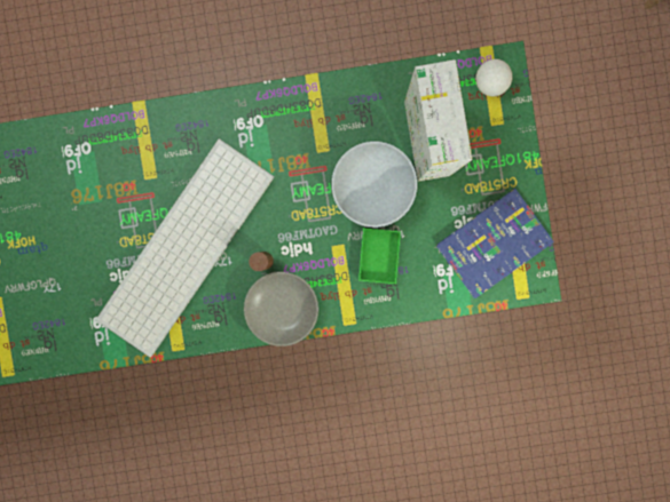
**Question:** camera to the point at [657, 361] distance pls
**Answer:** Around 1.863 m

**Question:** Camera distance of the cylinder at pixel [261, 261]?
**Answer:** Around 1.072 m

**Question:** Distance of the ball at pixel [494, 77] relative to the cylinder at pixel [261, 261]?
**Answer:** Around 0.552 m

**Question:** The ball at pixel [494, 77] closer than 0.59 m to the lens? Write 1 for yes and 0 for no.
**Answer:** 0

